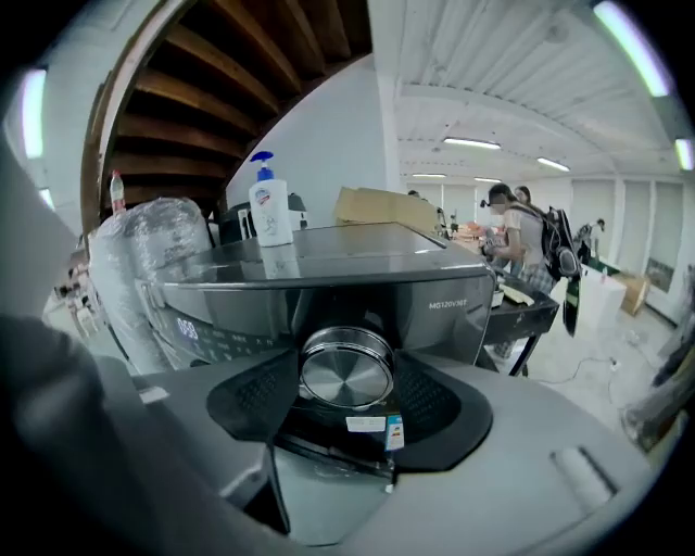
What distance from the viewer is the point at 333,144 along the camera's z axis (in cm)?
128.1

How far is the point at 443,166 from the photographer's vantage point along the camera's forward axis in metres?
3.74

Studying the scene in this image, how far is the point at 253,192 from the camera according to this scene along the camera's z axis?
251mm

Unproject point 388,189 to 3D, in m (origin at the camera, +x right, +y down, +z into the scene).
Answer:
(0.374, -0.774, 1.414)

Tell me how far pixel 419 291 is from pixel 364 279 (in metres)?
0.03

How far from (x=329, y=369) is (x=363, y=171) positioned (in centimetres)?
161.5

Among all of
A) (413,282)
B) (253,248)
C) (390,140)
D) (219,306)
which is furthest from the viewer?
(390,140)

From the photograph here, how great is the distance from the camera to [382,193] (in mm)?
932

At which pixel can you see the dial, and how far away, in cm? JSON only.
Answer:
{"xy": [348, 367], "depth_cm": 9.0}

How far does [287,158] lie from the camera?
4.390 ft

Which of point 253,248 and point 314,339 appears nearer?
point 314,339

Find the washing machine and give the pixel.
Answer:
(325, 256)

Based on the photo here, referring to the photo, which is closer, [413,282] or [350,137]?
[413,282]

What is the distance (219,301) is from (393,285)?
5.20 inches

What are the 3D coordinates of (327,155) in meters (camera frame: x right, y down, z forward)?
(-0.192, -1.076, 1.322)

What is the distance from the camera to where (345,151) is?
1.30 meters

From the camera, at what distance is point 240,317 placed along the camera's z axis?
112 millimetres

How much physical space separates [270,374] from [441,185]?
5561 millimetres

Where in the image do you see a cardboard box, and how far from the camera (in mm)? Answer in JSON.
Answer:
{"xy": [380, 206], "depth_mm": 870}

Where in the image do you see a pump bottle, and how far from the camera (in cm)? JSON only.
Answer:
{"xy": [268, 213], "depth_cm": 25.8}

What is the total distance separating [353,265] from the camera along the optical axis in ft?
0.42
